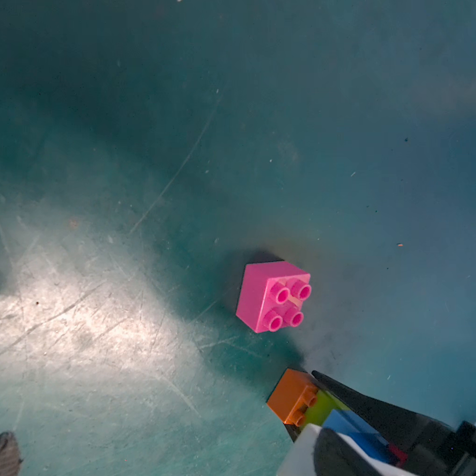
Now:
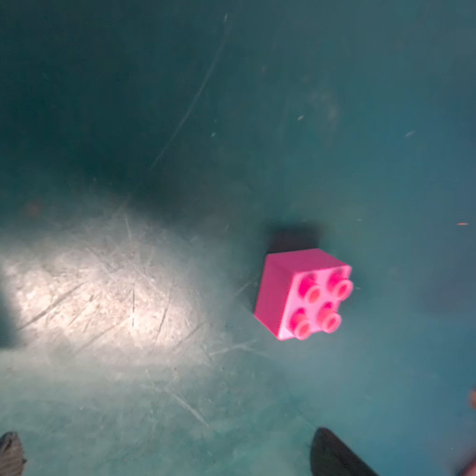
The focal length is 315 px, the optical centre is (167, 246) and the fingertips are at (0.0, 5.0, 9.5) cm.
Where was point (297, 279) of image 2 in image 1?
[270, 284]
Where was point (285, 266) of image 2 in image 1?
[260, 274]
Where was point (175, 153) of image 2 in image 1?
[179, 184]
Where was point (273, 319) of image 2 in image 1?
[251, 317]
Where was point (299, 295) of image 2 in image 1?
[271, 297]
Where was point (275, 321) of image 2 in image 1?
[253, 319]
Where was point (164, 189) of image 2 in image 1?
[169, 211]
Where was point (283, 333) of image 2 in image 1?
[259, 328]
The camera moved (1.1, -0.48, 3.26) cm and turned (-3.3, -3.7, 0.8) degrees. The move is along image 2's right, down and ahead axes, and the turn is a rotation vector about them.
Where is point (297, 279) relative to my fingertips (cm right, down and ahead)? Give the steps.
Same point in image 1: (270, 284)
Lens distortion: small, but non-square pixels can throw off triangulation
Estimated depth ≈ 13.0 cm
Right of the camera = (x - centre x) * depth / focal length = (297 - 167) * 13.0 / 315 = 5.4 cm
Down from the camera = (y - centre y) * depth / focal length = (279 - 246) * 13.0 / 315 = 1.4 cm
From the fingertips = (right, down, depth) - fingertips = (5.4, 1.4, 13.0) - (0.0, 5.0, 9.5) = (5.4, -3.6, 3.5) cm
Would closing now pinch that exact spot? no
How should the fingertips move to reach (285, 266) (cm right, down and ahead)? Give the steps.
Same point in image 1: (260, 274)
Lens distortion: small, but non-square pixels can throw off triangulation
Estimated depth ≈ 13.4 cm
Right of the camera = (x - centre x) * depth / focal length = (285 - 167) * 13.4 / 315 = 5.0 cm
Down from the camera = (y - centre y) * depth / focal length = (266 - 246) * 13.4 / 315 = 0.9 cm
From the fingertips = (right, down, depth) - fingertips = (5.0, 0.9, 13.4) - (0.0, 5.0, 9.5) = (5.0, -4.1, 3.9) cm
Would closing now pinch that exact spot? no
